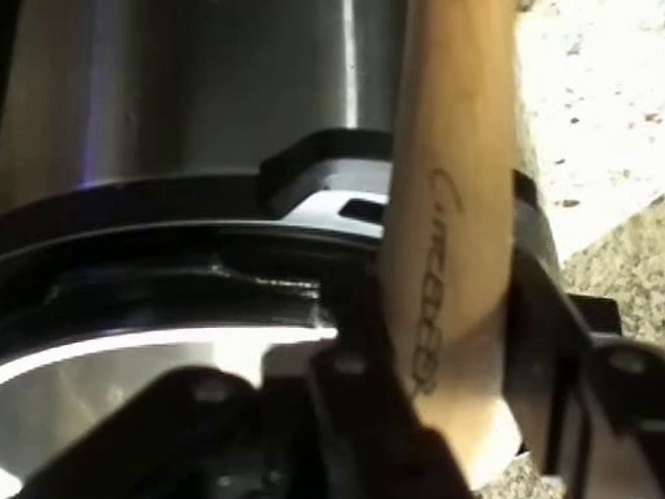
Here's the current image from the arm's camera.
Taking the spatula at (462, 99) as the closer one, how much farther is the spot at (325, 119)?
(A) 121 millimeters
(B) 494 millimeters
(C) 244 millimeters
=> A
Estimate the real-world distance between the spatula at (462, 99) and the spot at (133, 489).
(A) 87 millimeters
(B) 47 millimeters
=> A
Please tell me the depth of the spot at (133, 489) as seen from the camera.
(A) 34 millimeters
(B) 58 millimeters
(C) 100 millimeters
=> C
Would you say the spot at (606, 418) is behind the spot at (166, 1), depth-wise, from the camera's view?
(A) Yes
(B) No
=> B
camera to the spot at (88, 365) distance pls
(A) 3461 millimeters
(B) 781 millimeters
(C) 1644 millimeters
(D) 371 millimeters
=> D
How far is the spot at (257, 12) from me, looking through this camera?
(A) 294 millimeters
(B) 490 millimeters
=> A
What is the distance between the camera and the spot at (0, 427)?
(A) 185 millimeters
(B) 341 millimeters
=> B
